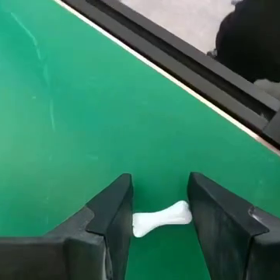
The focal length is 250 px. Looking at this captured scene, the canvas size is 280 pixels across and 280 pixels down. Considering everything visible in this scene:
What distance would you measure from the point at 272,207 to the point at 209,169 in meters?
0.031

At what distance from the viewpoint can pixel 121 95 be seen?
0.131 metres

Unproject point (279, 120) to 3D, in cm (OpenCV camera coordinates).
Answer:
(6.5, -0.9, 11.8)

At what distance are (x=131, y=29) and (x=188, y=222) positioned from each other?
0.351ft

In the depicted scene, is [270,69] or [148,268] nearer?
[148,268]

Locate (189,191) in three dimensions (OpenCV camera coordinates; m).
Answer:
(0.021, 0.022, 0.106)

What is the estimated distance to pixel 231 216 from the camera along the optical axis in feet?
0.222

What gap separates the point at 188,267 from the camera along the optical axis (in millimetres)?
102

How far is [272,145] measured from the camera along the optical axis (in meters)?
0.117

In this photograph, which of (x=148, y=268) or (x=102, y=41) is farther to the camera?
(x=102, y=41)

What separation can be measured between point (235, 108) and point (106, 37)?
8.1 centimetres

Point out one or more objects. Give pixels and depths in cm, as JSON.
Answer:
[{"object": "small white bone-shaped plastic trinket", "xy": [163, 220], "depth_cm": 10.2}]

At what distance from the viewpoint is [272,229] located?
0.061 metres

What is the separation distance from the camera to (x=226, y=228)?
7.0cm

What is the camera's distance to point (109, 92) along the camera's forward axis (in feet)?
0.434

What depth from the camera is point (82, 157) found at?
0.399ft

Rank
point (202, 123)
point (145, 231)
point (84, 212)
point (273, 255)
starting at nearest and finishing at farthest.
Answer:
1. point (273, 255)
2. point (84, 212)
3. point (145, 231)
4. point (202, 123)

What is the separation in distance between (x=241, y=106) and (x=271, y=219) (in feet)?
0.228
